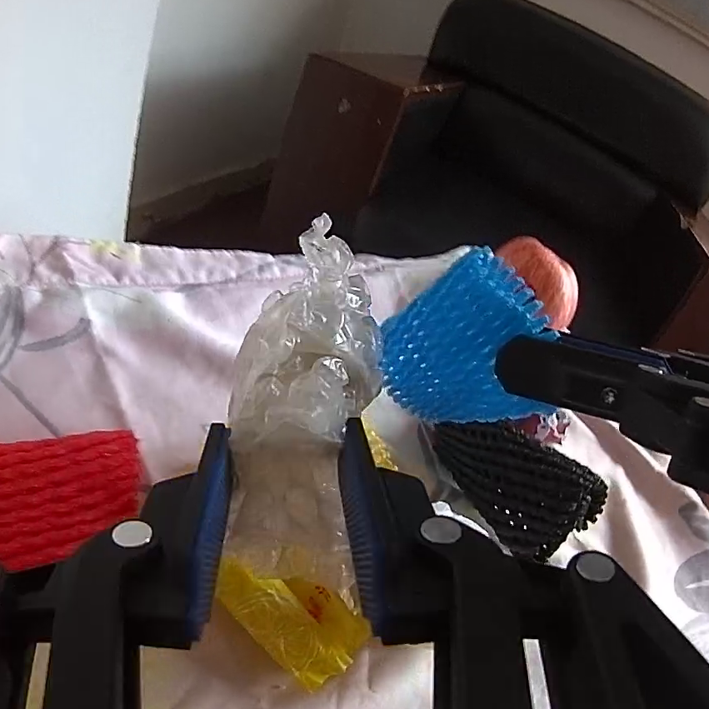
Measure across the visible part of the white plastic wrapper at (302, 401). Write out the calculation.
Physical size: about 3.3 cm
Edge pixels: (232, 392), (362, 410)
Size in the image = sqrt((362 - 232)^2 + (410 - 392)^2) = 131 px
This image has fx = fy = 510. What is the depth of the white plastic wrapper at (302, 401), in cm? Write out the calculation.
Distance = focal length * physical size / size in the image = 510 * 3.3 / 131 = 12.8 cm
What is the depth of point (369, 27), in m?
1.464
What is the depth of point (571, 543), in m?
0.234
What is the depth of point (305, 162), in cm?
87.0
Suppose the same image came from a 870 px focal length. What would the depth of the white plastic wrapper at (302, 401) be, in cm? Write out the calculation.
Distance = focal length * physical size / size in the image = 870 * 3.3 / 131 = 21.9 cm
